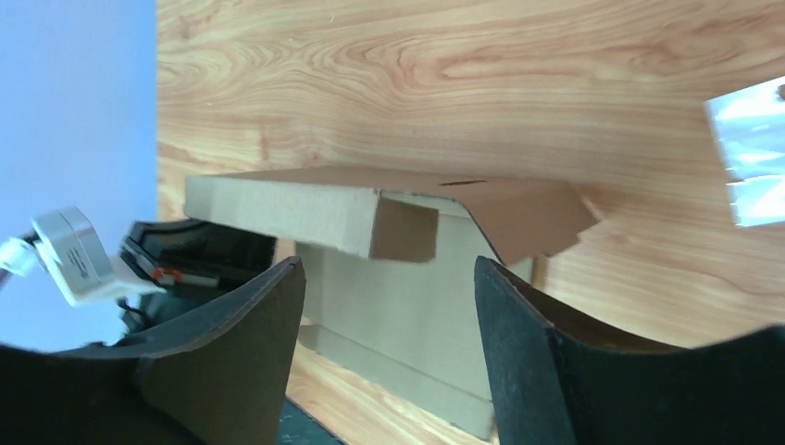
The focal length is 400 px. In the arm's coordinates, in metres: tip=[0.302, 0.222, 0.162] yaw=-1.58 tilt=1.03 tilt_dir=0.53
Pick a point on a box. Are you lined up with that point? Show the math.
Box: at (391, 229)
Spot straight below the gripper: (529, 237)
Gap right in the image: about -0.011 m
Gap up in the image: about 0.012 m
Image right, in the arm's axes = (cos(yaw), sin(yaw)) = (cos(-1.58), sin(-1.58)) = (-0.009, -1.000)
Image up, in the arm's axes = (-sin(yaw), cos(yaw)) = (1.000, -0.009)
Move = gap right * image right + gap up * image up = -0.011 * (-0.009, -1.000) + 0.012 * (1.000, -0.009) = (0.012, 0.011) m
New position = tip + move = (0.302, 0.222) + (0.012, 0.011) = (0.314, 0.233) m
Length of the move = sqrt(0.012^2 + 0.011^2) = 0.016 m
Lined up (within 0.02 m)? 0.016 < 0.02, so yes
